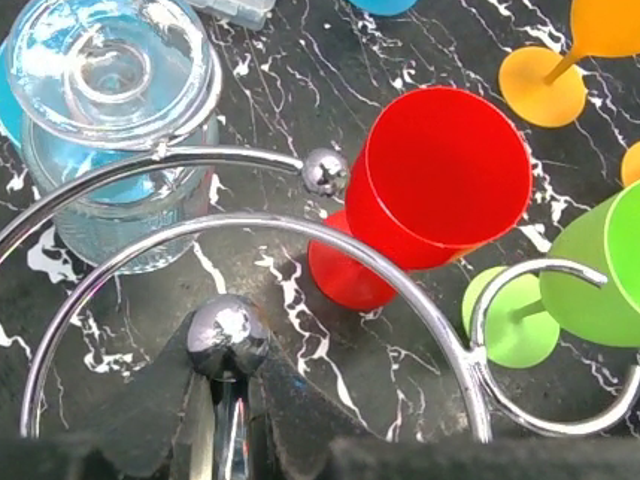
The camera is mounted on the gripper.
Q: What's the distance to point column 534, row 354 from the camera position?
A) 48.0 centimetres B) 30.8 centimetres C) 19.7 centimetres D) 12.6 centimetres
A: A
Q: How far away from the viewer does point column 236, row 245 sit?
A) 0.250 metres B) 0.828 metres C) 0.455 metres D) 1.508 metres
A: C
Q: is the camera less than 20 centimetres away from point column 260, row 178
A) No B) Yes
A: A
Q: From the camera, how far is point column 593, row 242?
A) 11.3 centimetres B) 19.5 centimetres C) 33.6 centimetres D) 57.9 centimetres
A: C
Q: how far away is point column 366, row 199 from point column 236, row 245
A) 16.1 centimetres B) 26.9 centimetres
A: A
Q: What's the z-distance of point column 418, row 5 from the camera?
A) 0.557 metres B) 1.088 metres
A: A
